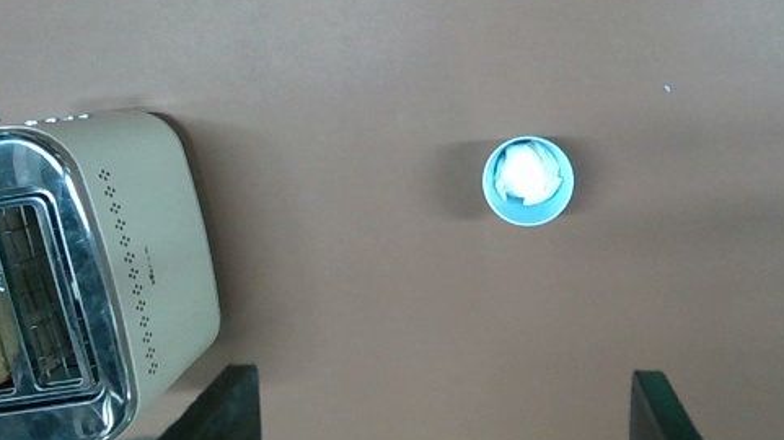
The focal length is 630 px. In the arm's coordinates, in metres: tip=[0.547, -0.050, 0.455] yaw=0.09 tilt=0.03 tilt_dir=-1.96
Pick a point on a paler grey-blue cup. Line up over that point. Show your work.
Paler grey-blue cup: at (528, 181)
Spot straight below the gripper: (482, 179)
Error right in the image: about 0.045 m
Error up in the image: about -0.003 m
Image right, in the arm's axes = (cos(yaw), sin(yaw)) = (cos(0.09), sin(0.09)) = (0.996, 0.090)
Image up, in the arm's axes = (-sin(yaw), cos(yaw)) = (-0.090, 0.996)
Move = error right * image right + error up * image up = 0.045 * (0.996, 0.090) + (-0.003) * (-0.090, 0.996) = (0.045, 0.001) m
Target = tip + move = (0.547, -0.050) + (0.045, 0.001) = (0.592, -0.049) m
Length of the move = sqrt(0.045^2 + 0.001^2) = 0.045 m
Lined up before the move (within 0.02 m)? 0.045 >= 0.02, so no
